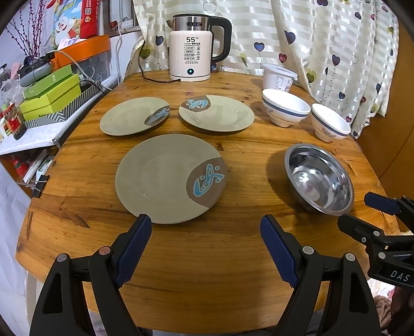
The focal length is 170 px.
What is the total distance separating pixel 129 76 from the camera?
0.548 m

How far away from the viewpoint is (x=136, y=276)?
13.1 centimetres

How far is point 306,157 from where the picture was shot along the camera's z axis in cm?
23.0

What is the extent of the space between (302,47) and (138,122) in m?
0.666

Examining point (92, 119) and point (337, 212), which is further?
point (92, 119)

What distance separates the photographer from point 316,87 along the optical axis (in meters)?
0.610

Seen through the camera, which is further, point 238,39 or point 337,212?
point 238,39

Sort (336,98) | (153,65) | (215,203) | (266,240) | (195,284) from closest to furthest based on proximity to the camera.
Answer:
1. (266,240)
2. (195,284)
3. (215,203)
4. (153,65)
5. (336,98)

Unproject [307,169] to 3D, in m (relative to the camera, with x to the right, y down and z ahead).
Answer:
(0.163, 0.002, 0.232)

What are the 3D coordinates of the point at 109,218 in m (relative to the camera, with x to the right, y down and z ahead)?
(-0.121, 0.062, 0.171)

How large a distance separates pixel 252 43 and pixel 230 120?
51.0 centimetres

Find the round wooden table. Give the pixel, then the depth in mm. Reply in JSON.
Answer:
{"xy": [232, 274], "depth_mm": 142}

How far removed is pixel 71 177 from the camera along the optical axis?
8.07 inches

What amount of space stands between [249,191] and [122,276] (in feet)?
0.605

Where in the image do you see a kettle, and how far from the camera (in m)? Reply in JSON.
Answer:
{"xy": [190, 52], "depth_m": 0.409}

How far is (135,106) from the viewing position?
327 mm

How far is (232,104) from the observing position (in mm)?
347

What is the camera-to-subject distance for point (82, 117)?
0.397 m

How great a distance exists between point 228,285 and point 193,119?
0.267 metres
